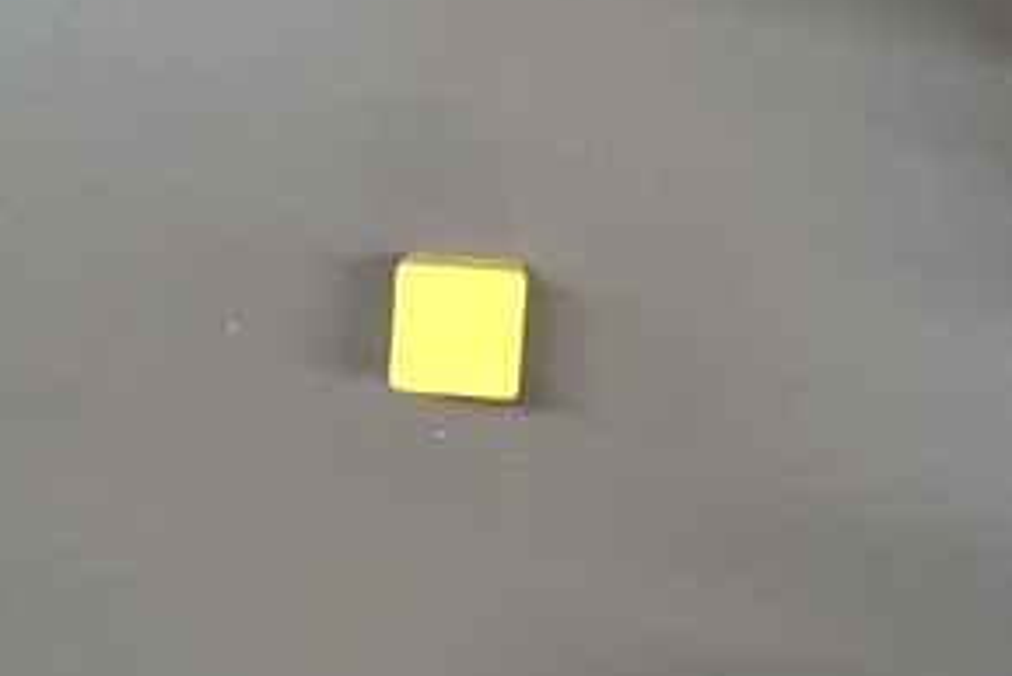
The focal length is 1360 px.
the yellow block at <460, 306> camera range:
52 centimetres
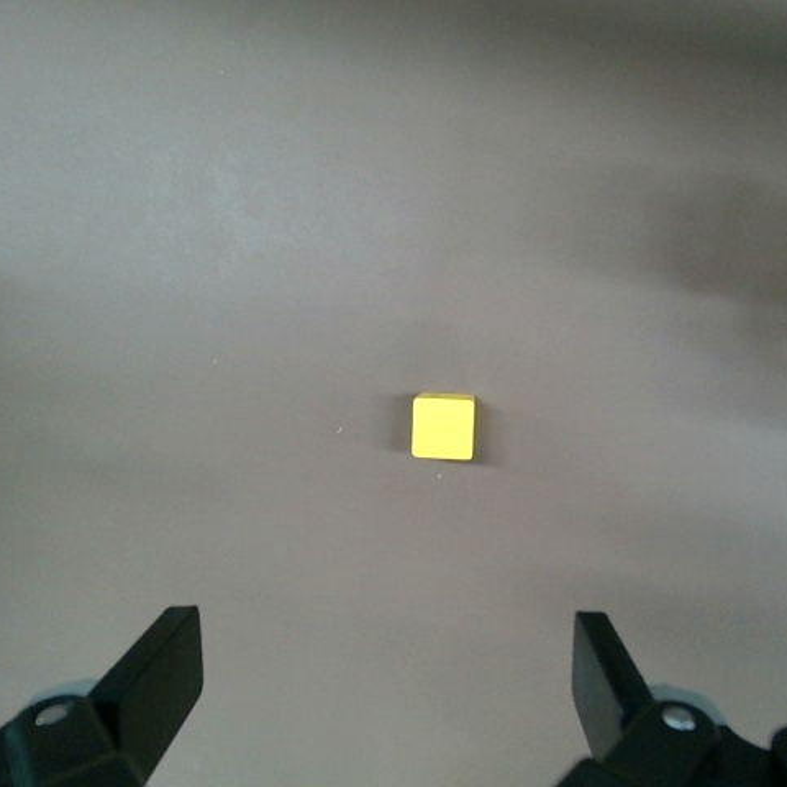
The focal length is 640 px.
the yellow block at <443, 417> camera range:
52 centimetres
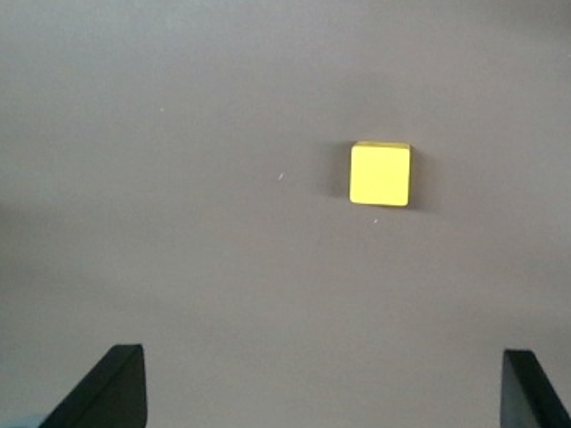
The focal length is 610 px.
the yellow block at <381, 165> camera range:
52 centimetres
